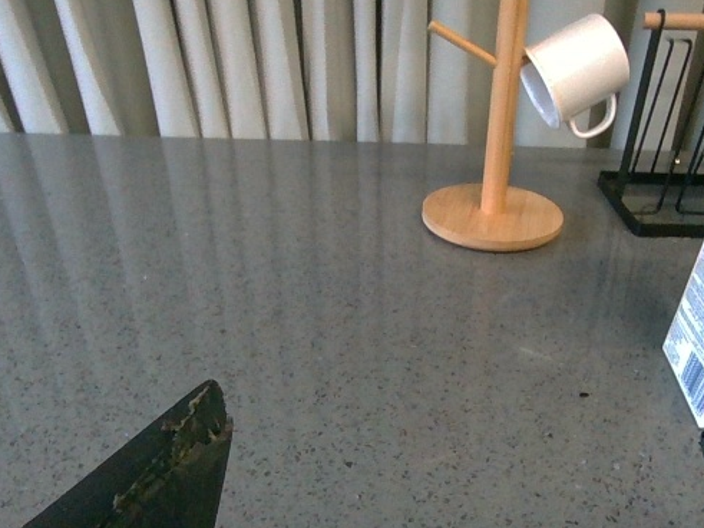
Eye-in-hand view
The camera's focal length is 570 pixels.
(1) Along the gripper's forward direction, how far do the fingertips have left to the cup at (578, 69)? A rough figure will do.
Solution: Around 38cm forward.
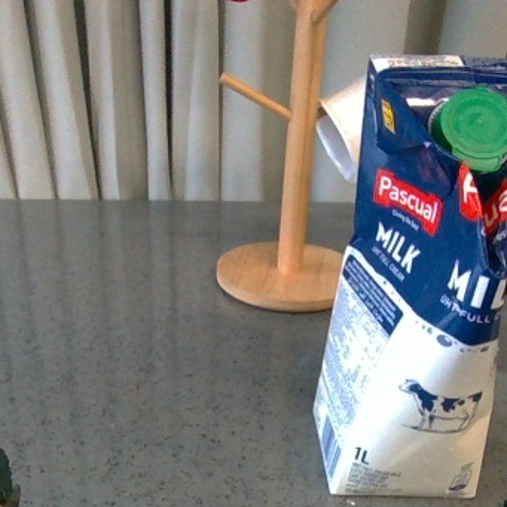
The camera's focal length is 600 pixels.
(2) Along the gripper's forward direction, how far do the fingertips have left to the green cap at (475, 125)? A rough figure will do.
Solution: Around 16cm forward.
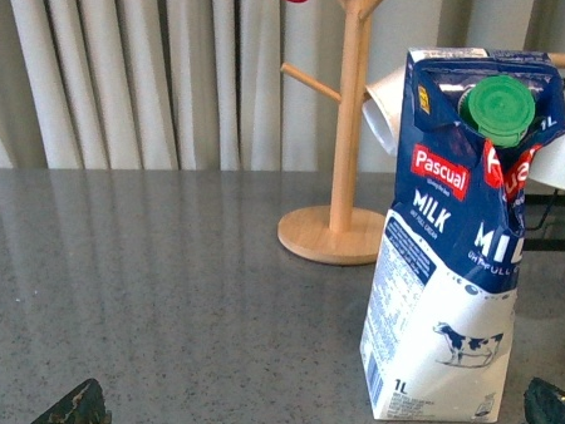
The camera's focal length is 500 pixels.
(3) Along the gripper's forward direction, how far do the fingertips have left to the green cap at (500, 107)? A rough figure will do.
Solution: Around 15cm forward.
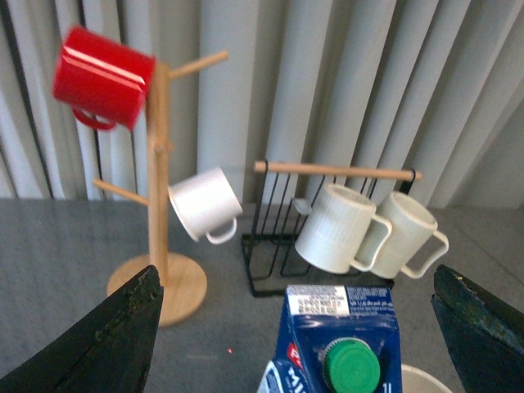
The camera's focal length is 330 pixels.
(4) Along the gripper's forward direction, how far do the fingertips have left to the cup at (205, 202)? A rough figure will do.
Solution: Around 24cm forward.
